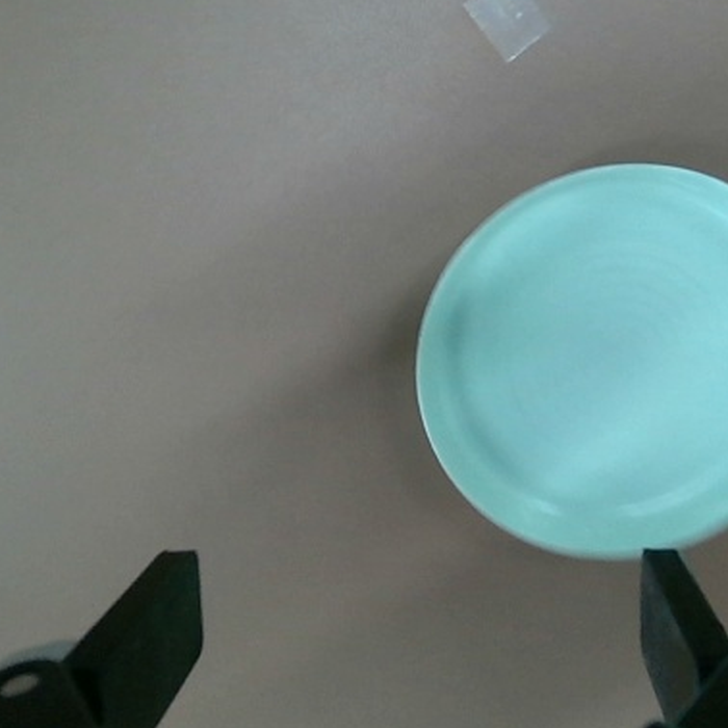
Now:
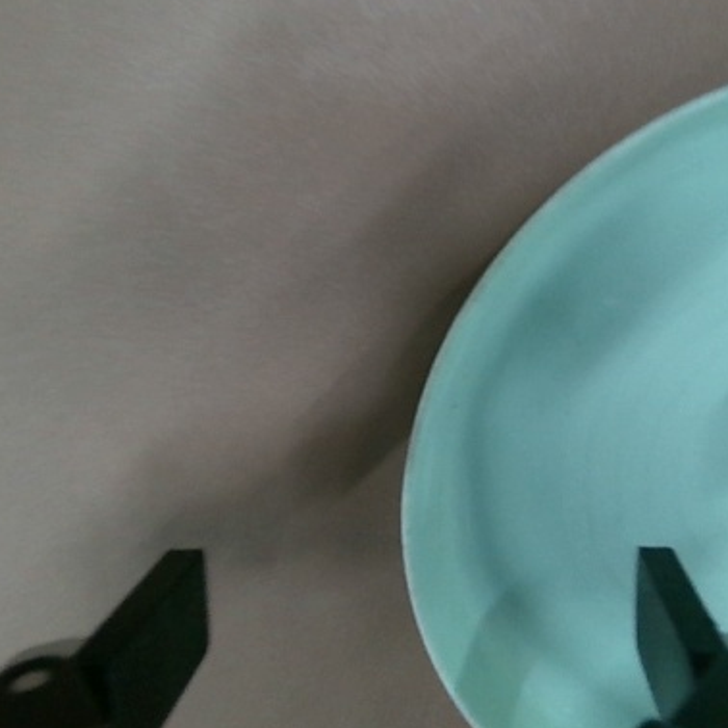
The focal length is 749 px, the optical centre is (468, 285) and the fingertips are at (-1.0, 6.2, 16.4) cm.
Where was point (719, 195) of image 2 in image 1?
[584, 218]
